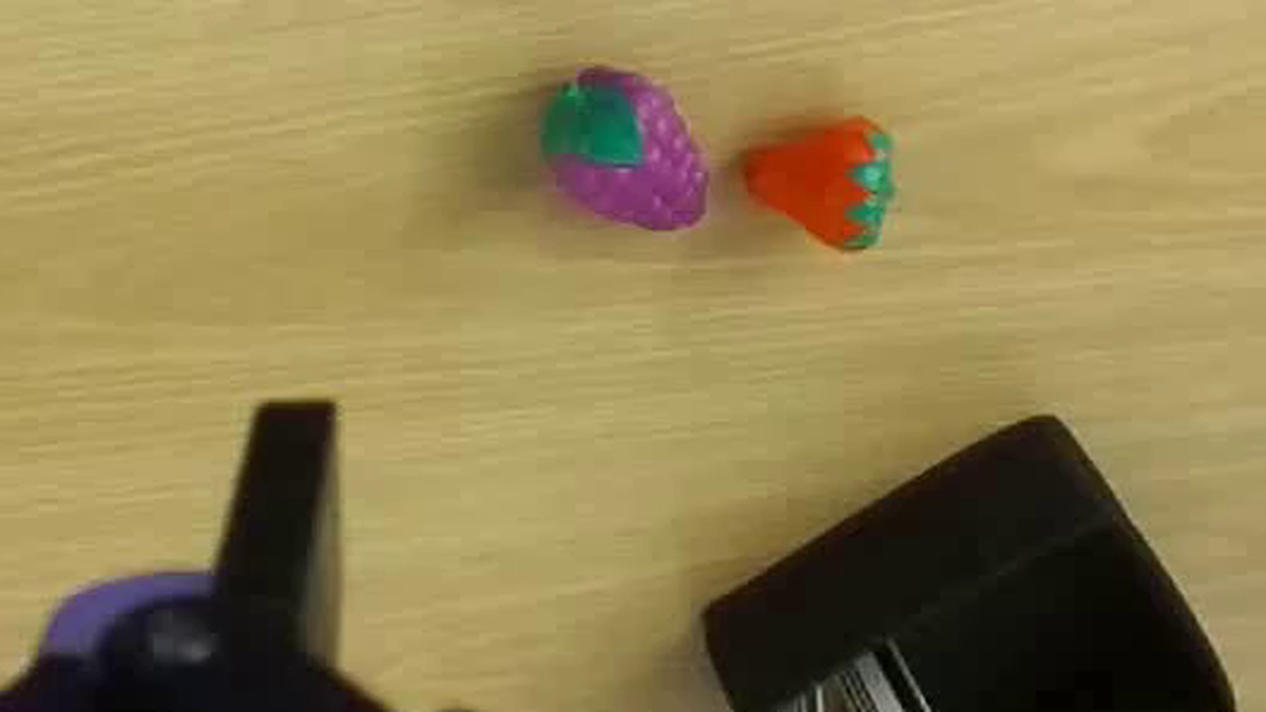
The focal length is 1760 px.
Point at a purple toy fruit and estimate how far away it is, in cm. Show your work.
Pixel: (622, 149)
Endpoints: (544, 120), (706, 174)
Span in the image = √((706 − 544)² + (174 − 120)²) = 171 px
Actual span ≈ 5.9 cm
Distance = focal length × actual span / span in the image = 1760 × 5.9 / 171 = 60.7 cm
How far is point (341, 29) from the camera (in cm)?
58.4
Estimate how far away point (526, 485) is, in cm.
68.7
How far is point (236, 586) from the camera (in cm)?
12.5
